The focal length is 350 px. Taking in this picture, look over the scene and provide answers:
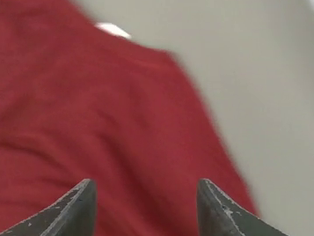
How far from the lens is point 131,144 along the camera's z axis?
1.212 ft

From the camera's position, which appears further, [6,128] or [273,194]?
[6,128]

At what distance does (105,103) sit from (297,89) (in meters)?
0.206

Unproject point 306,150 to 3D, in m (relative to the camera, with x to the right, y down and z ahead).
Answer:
(0.152, 0.033, 0.350)

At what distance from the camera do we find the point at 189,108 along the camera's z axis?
373mm

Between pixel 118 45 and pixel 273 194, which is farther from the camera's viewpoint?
pixel 118 45

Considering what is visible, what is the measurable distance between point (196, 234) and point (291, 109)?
162 millimetres

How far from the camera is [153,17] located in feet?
1.356

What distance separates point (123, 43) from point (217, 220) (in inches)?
13.00

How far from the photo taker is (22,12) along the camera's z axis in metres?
0.448

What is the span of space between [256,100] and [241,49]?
0.060 metres

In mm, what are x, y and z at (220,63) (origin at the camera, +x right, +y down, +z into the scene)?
(70, -59, 386)

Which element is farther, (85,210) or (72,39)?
(72,39)

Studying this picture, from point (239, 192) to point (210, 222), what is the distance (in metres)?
0.245

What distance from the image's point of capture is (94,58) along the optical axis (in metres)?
0.404

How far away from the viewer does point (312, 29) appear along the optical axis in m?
0.376

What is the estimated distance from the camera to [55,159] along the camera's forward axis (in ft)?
1.235

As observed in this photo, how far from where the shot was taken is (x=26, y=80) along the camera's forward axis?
1.320 feet

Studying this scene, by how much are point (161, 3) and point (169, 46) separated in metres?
0.057

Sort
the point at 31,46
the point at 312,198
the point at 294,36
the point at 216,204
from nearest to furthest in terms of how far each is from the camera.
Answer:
the point at 216,204 → the point at 312,198 → the point at 294,36 → the point at 31,46

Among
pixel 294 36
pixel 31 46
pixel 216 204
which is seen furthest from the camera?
pixel 31 46

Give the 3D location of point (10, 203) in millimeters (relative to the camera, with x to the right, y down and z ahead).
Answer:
(-166, 97, 382)

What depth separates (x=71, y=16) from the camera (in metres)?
0.428
